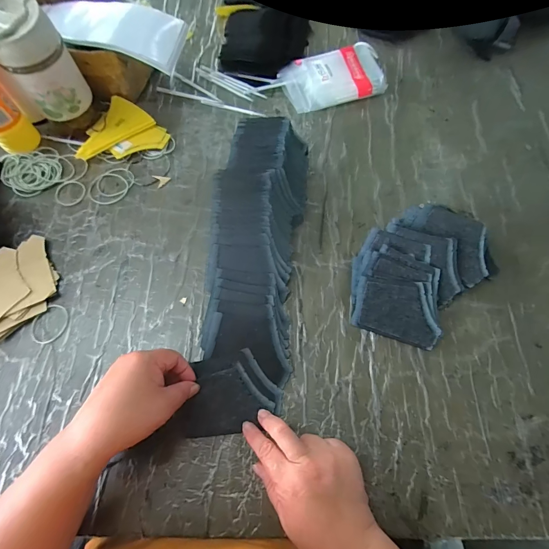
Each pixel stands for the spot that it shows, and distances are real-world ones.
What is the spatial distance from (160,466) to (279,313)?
20.8cm

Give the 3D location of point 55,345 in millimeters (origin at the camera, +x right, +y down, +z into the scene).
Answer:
(-261, 85, 374)

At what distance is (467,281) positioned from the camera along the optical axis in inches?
15.49

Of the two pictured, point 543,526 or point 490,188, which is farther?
point 490,188

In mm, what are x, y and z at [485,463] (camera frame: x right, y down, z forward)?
(230, 205, 341)

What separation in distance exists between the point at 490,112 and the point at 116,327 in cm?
66.8

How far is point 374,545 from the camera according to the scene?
0.882 feet

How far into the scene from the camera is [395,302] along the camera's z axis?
15.11 inches

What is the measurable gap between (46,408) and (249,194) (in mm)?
343

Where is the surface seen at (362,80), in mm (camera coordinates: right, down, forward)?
(149, -329, 532)

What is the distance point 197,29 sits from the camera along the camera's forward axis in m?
0.588

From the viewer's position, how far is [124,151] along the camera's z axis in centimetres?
47.6

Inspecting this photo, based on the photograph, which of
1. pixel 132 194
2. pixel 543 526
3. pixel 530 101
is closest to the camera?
pixel 543 526

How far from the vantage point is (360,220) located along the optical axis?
45.3cm

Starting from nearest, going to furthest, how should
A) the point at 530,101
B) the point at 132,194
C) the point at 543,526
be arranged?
the point at 543,526, the point at 132,194, the point at 530,101

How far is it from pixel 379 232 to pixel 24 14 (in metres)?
0.496

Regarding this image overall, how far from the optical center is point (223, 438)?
342 mm

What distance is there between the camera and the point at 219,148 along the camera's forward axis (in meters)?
0.496

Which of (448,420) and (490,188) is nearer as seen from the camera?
(448,420)

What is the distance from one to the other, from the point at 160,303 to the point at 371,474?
0.311m

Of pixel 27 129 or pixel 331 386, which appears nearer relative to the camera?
pixel 331 386

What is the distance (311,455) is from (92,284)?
331 mm

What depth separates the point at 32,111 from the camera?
46.9 cm
